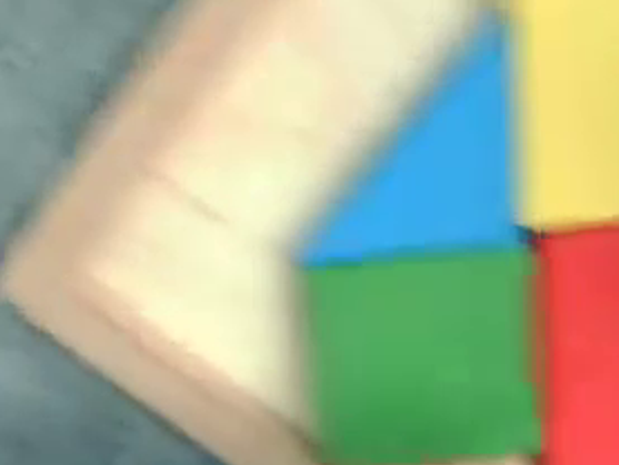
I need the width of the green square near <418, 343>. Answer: approx. 35 mm
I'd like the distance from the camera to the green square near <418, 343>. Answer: approx. 159 mm
